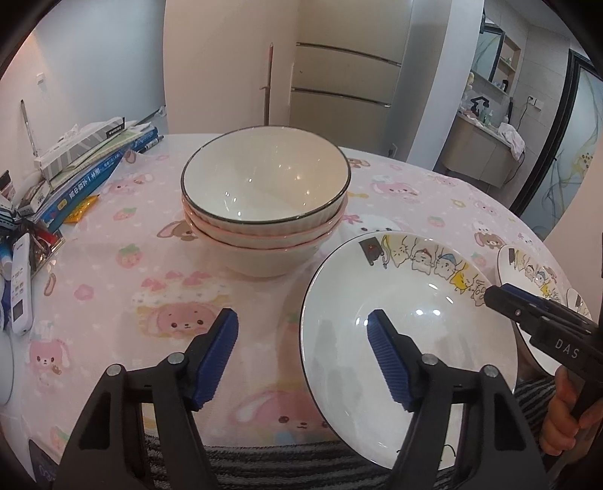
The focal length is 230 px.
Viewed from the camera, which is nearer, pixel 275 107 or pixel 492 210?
pixel 492 210

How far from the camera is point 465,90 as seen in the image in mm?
897

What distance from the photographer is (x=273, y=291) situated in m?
0.182

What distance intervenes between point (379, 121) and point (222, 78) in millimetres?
1061

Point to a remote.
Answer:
[21,279]

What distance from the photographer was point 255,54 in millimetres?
1064

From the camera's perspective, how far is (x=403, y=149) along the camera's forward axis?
132.1 cm

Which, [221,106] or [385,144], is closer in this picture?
[221,106]

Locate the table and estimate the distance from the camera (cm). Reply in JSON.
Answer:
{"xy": [113, 294], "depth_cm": 15.3}

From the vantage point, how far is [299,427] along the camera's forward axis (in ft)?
0.379

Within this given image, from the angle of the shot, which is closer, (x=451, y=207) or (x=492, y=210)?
(x=451, y=207)

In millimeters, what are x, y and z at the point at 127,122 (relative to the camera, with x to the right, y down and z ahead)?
(-354, -264, 317)

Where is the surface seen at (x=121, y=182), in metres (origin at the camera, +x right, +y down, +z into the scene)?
(-0.275, -0.106, 0.264)

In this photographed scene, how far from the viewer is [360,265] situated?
191 mm

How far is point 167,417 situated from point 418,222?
313mm

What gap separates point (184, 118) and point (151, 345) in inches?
70.35

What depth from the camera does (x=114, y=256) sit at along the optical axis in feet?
0.584

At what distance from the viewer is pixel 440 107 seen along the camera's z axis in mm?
990

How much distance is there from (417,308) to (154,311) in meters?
0.224
